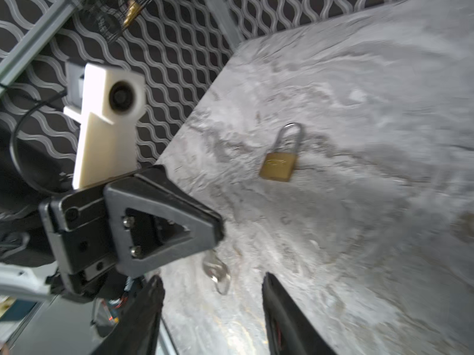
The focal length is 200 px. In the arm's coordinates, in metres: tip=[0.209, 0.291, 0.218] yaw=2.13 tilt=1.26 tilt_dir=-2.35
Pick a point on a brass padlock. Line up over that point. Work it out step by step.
Brass padlock: pixel (278, 165)
Where the gripper would land: (315, 326)
Gap right in the image ≈ 0.013 m, ignoring height (the point only appears left of the landing spot because of the viewpoint)
Gap up in the image ≈ 0.210 m
Image right, in the arm's axes = (cos(yaw), sin(yaw)) = (cos(2.13), sin(2.13)) = (-0.531, 0.848)
Image up, in the arm's axes = (-sin(yaw), cos(yaw)) = (-0.848, -0.531)
Move = gap right · image right + gap up · image up = 0.013 · (-0.531, 0.848) + 0.210 · (-0.848, -0.531) = (-0.185, -0.100) m
Target = tip + move = (0.209, 0.291) + (-0.185, -0.100) = (0.024, 0.191) m
Length of the move = √((-0.185)² + (-0.100)²) = 0.210 m
Lined up to begin with (within 0.02 m)? 0.210 ≥ 0.02, so no
